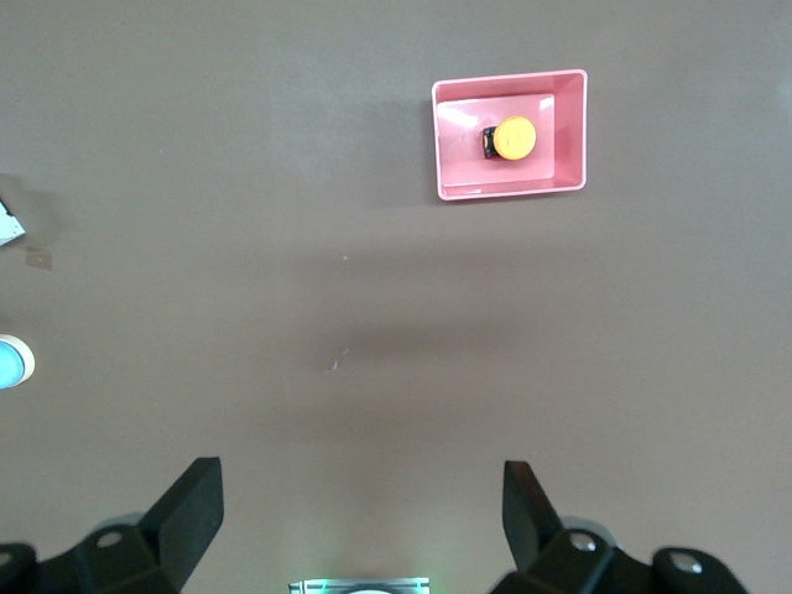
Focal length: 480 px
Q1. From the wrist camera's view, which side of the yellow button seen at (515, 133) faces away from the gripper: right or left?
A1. right

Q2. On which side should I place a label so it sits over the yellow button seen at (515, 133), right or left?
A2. right

